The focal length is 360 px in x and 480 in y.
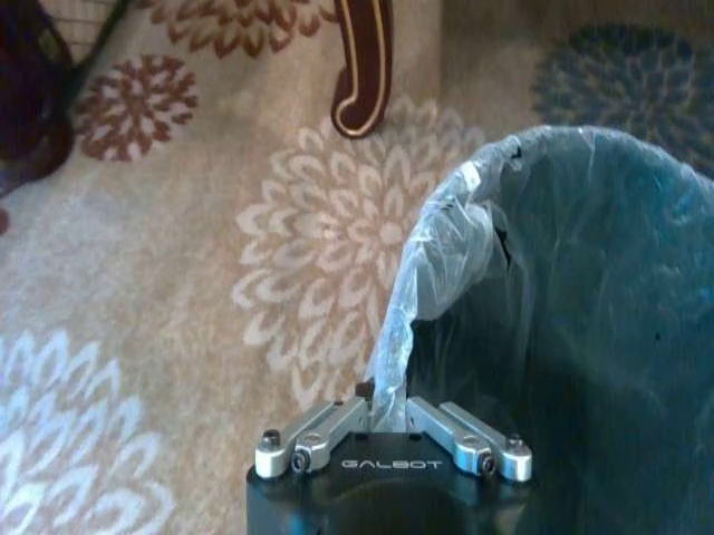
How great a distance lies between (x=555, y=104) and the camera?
2.039ft

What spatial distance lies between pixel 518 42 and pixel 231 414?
2.290 feet

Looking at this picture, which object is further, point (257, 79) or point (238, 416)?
point (257, 79)

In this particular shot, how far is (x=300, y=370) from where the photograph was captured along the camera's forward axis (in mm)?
444

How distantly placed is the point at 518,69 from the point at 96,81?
2.610ft

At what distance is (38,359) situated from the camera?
45.9 cm

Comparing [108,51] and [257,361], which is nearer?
[257,361]

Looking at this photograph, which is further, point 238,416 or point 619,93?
point 619,93

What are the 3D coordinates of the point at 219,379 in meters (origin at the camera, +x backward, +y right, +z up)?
(-0.443, -0.174, -0.100)

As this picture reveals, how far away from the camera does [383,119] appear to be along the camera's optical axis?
24.61 inches

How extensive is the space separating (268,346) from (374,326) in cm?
13.6

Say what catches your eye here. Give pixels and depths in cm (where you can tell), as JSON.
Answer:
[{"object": "bin", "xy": [580, 334]}, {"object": "counter", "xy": [363, 67], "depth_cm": 53.4}]

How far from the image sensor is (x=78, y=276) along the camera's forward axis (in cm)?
51.1

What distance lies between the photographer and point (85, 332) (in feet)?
1.554

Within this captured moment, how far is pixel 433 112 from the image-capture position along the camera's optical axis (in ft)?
2.062

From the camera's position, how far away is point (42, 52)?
0.565m

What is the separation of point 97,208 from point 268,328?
0.334 meters

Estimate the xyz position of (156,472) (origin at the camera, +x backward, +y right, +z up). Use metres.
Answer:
(-0.400, -0.228, -0.168)
